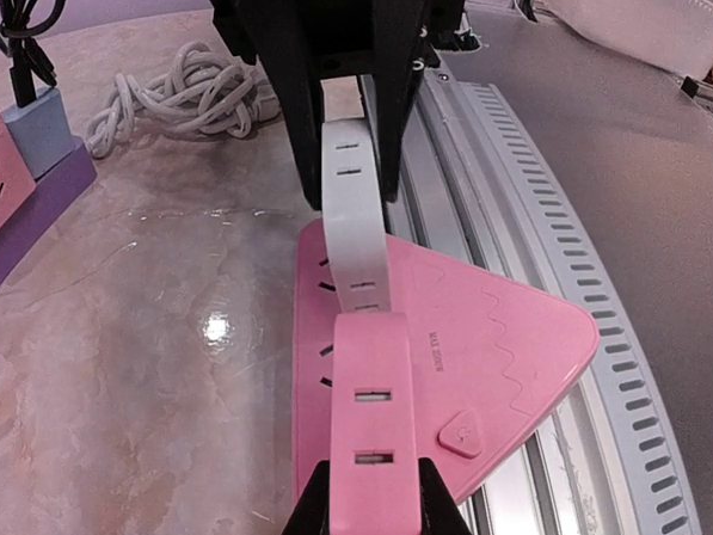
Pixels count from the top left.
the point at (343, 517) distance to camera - 6.6 cm
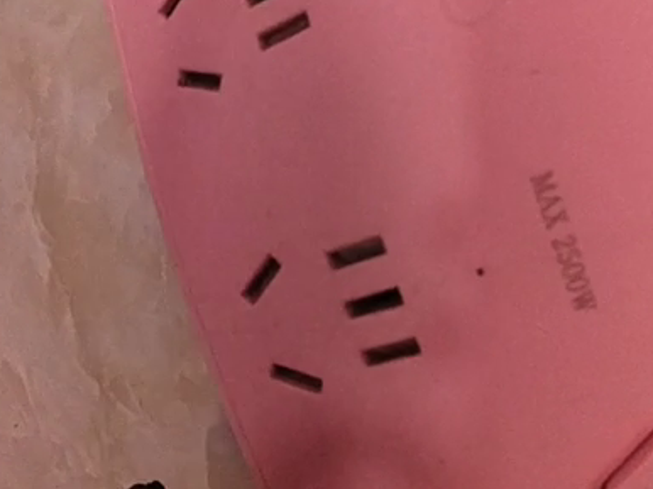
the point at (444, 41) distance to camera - 6.2 cm
